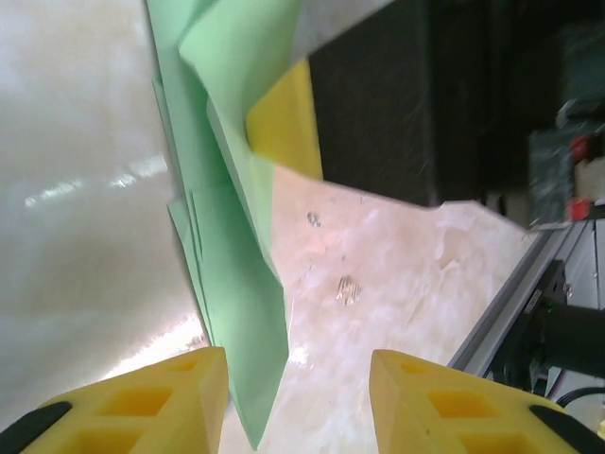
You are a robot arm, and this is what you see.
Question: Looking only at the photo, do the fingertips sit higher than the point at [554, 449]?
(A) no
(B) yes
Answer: B

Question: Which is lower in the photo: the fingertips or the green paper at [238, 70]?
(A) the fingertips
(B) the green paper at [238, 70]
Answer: A

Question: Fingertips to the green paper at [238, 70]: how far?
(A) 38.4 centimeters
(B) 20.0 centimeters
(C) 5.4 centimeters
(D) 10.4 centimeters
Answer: D

